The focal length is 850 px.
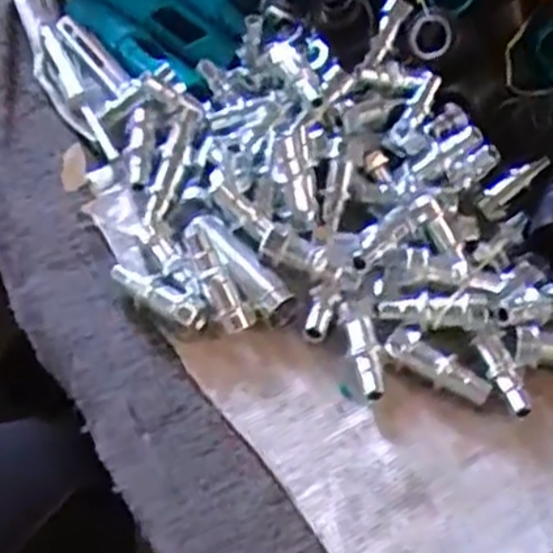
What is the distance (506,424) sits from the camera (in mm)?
404

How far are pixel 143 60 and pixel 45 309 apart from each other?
0.202 metres

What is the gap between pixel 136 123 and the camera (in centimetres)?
49.6

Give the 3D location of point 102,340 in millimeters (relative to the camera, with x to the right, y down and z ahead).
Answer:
(-85, 31, 419)

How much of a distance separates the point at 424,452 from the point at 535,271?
0.133 meters

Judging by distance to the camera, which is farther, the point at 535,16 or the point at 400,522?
the point at 535,16

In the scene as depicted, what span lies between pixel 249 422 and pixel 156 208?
0.134 m

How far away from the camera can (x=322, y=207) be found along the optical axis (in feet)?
1.533

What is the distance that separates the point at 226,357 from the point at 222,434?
0.130 feet

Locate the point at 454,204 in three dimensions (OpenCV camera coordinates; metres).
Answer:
(0.098, -0.040, 0.463)

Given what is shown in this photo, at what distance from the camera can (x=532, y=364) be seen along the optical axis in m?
0.420

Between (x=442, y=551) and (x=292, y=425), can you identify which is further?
(x=292, y=425)

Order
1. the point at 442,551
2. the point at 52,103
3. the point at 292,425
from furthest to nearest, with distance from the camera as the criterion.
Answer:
the point at 52,103 → the point at 292,425 → the point at 442,551

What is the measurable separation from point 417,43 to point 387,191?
0.109 m

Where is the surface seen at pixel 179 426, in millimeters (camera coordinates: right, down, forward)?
(-44, 68, 387)

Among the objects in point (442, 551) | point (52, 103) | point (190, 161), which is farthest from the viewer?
point (52, 103)

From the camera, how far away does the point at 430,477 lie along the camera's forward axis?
379mm

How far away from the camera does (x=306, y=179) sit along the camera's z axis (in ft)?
1.483

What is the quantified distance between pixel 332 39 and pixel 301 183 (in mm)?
136

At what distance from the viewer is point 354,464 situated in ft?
1.249

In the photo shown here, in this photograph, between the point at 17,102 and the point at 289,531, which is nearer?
the point at 289,531

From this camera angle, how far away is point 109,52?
55.3cm

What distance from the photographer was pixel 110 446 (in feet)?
1.284
